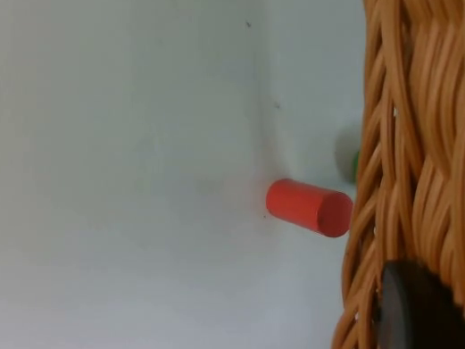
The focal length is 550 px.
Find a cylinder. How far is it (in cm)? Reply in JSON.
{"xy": [309, 207], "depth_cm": 34.8}
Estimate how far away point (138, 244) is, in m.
0.351
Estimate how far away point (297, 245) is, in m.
0.407
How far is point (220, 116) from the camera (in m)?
0.372
